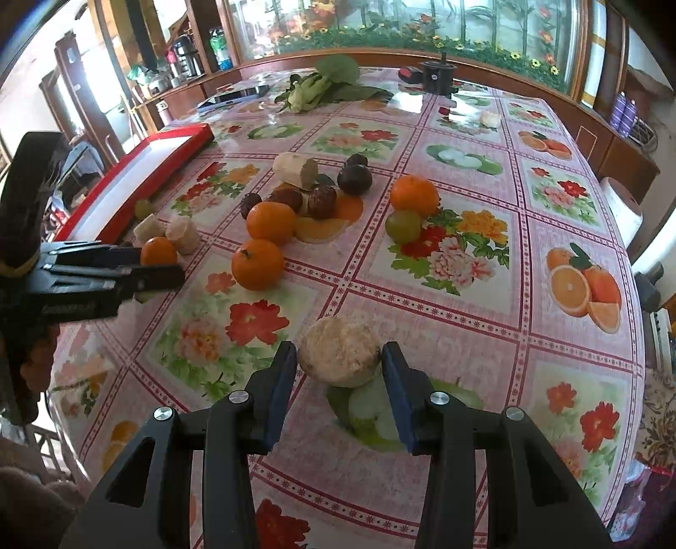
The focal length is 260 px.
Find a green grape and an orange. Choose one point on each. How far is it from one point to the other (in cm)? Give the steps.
Green grape: at (402, 225), depth ~ 16.4 cm
Orange: at (257, 264), depth ~ 15.1 cm
Offset across the image ~ 9.5 cm
Depth offset = 16.4 - 15.1 = 1.3 cm
Distance = sqrt(offset across the image**2 + depth offset**2) = sqrt(9.5**2 + 1.3**2) = 9.6 cm
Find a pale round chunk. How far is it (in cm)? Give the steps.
Pixel: (339, 351)
Opposite edges: (299, 341), (379, 363)
Size in pixels = sqrt((379 - 299)**2 + (363 - 341)**2) = 83 px
Actual size ~ 3.6 cm
Distance = focal length * actual size / size in pixels = 260 * 3.6 / 83 = 11.3 cm
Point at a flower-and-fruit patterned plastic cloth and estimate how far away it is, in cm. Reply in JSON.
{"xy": [512, 300], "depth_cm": 14.2}
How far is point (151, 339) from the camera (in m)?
0.155
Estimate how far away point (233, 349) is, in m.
0.148
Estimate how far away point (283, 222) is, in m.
0.171
